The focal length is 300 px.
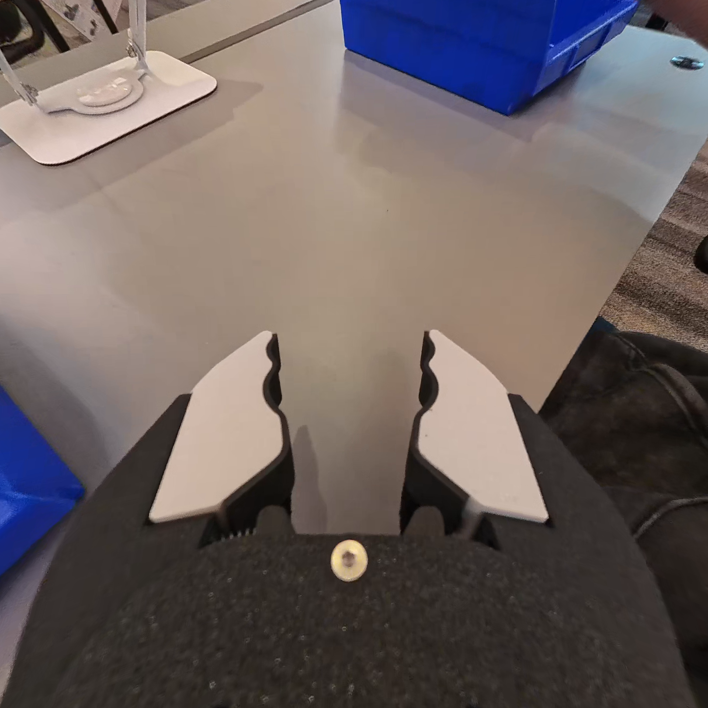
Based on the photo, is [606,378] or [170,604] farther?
[606,378]

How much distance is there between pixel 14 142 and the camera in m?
0.331

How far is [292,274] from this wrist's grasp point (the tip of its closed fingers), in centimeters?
11.9

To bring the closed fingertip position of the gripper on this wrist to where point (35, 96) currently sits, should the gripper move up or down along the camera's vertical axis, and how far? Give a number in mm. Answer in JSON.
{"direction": "up", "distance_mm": 282}

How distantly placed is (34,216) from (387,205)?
1.072 ft

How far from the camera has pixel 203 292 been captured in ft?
0.760

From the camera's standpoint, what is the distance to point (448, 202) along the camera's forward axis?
10.65 inches

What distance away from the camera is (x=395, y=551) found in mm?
50

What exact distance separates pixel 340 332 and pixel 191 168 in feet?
0.818

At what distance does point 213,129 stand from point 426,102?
24.7cm

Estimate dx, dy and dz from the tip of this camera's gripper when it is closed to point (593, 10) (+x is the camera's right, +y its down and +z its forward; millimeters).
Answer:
(289, -402, 214)

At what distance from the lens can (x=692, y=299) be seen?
1057 mm

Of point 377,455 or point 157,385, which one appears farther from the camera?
point 157,385

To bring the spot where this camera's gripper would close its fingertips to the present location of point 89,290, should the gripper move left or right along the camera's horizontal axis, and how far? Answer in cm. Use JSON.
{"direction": "left", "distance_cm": 20.9}

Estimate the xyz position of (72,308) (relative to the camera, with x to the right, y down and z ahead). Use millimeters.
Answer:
(-216, -35, 228)

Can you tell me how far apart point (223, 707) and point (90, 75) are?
0.631 m

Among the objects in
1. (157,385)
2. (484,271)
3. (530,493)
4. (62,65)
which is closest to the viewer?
(530,493)

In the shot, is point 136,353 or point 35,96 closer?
point 136,353

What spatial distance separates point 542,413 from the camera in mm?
286

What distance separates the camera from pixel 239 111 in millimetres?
349

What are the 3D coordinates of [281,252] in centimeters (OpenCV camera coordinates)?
(-6.1, -8.5, 24.9)

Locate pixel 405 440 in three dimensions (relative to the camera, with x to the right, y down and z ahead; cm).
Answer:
(3.1, 5.2, 17.8)

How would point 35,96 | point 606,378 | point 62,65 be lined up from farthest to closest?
point 62,65 > point 35,96 > point 606,378

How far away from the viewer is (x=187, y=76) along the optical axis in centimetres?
38.2

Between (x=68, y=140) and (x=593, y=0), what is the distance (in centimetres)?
62.4

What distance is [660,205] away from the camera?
26.1cm

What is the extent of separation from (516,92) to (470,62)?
61mm
